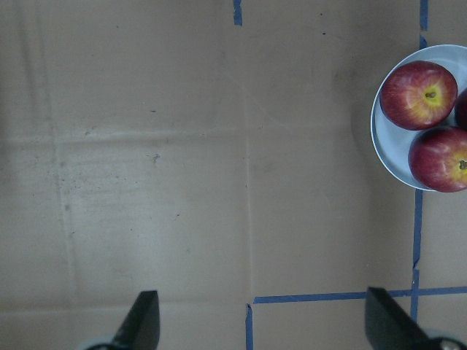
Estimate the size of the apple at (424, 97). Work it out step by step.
True span ≈ 7.8 cm
Edge pixels: (384, 84), (453, 107)
Apparent span = √((453 - 384)² + (107 - 84)²) = 73 px
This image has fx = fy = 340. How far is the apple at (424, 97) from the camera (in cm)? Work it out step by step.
Depth = focal length · true span / apparent span = 340 · 7.8 / 73 = 36.3 cm
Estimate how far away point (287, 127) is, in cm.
44.4
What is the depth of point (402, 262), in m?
0.475
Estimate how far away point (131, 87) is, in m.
0.435
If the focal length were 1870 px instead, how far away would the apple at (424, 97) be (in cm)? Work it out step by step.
Depth = focal length · true span / apparent span = 1870 · 7.8 / 73 = 199.8 cm
